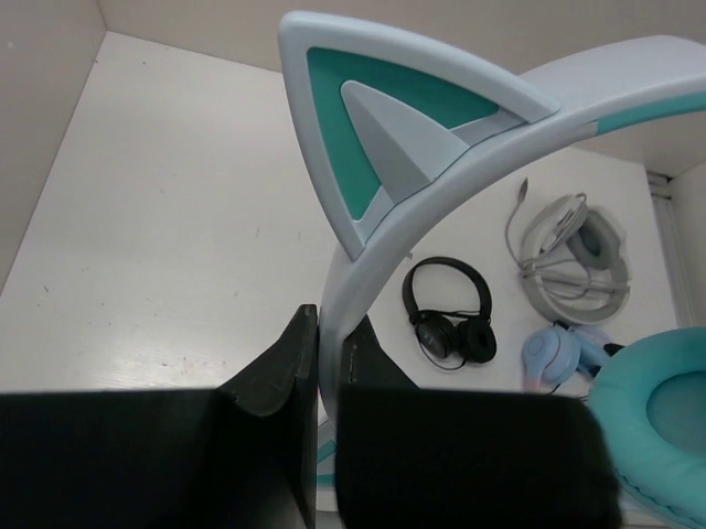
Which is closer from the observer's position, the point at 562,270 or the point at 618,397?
the point at 618,397

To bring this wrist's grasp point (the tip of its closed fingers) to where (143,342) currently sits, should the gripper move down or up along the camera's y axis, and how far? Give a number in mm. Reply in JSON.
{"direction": "down", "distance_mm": 81}

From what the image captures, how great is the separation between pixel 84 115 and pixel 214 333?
1.298 feet

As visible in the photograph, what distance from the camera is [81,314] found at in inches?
22.07

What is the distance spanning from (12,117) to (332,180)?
0.599 meters

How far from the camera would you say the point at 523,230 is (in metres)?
0.790

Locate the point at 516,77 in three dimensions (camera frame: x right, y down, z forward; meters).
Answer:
(0.030, -0.035, 0.079)

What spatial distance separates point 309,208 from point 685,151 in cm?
79.5

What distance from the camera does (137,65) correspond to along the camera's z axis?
0.708m

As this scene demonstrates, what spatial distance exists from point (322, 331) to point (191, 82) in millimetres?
740

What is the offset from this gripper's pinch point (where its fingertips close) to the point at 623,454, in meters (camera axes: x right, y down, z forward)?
(0.104, 0.051, 0.006)

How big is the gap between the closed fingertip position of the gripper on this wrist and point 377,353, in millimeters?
52

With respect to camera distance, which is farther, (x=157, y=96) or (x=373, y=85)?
(x=157, y=96)

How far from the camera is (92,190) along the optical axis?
24.39 inches

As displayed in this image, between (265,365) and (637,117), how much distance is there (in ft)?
0.279

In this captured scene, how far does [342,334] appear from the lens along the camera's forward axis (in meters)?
0.112

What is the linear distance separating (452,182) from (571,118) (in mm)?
24

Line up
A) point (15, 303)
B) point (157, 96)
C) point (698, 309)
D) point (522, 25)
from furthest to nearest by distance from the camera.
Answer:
point (698, 309)
point (157, 96)
point (522, 25)
point (15, 303)

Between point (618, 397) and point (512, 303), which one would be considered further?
point (512, 303)

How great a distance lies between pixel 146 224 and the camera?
0.623 m

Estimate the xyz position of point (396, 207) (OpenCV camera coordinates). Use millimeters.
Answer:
(9, -13, 94)

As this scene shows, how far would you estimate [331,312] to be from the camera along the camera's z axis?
11.4 centimetres

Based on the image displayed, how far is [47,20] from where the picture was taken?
1.809ft

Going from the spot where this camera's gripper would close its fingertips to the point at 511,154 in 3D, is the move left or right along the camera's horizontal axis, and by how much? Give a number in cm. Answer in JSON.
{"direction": "right", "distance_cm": 3.6}

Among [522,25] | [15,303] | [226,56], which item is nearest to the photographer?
[15,303]

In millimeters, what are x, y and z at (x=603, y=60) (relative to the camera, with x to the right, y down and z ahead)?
(49, -41, 84)

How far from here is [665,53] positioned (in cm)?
8.0
